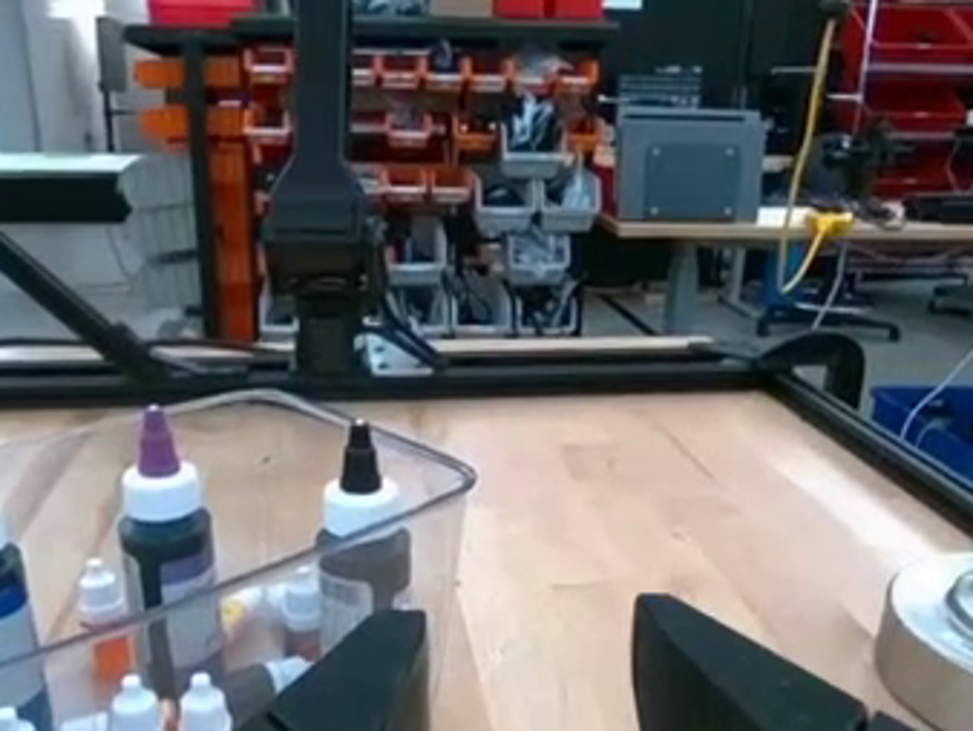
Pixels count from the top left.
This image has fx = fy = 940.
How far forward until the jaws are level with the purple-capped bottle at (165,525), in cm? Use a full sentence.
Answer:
Ignoring sideways offset, the purple-capped bottle at (165,525) is ahead of the fingertips along the approach axis by 19.6 cm.
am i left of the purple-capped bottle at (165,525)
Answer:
No
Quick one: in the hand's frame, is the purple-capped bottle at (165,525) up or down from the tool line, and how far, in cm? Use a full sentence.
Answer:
The up/down move of the end effector in its own frame that lines it up with the purple-capped bottle at (165,525) is 7.3 cm down.
